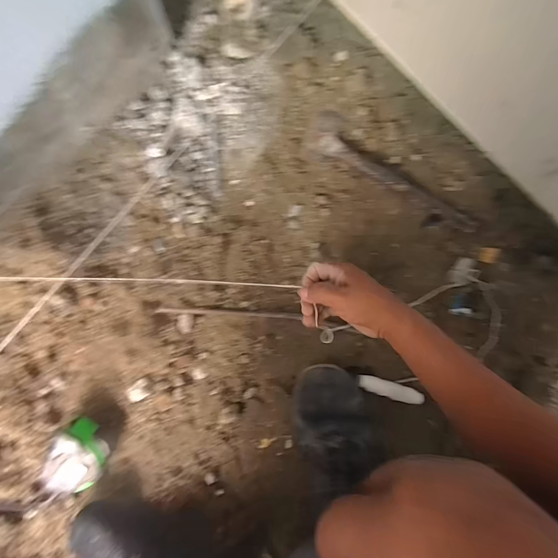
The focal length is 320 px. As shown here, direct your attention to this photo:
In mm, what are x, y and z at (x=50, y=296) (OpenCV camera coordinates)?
(-309, 24, 432)

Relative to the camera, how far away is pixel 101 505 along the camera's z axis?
1.443 ft

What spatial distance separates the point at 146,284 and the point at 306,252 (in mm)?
240

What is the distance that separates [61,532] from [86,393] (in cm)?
20.4

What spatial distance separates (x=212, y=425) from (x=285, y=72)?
1.738 feet

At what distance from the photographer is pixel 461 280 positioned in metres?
0.483

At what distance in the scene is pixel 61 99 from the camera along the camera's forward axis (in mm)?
354

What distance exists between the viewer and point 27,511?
460 mm

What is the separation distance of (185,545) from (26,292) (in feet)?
1.405

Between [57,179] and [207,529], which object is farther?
[207,529]

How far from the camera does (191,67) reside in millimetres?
447

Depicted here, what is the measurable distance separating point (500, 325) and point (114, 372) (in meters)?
0.581

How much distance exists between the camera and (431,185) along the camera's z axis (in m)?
0.485

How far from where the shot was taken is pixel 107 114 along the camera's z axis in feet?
1.384

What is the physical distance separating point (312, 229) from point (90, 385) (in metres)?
0.399

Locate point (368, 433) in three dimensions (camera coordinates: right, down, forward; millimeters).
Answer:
(131, 227, 467)

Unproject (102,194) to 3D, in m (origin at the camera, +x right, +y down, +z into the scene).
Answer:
(-0.260, -0.125, 0.471)

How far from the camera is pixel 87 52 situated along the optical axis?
33.7 centimetres

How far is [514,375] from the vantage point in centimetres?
50.3
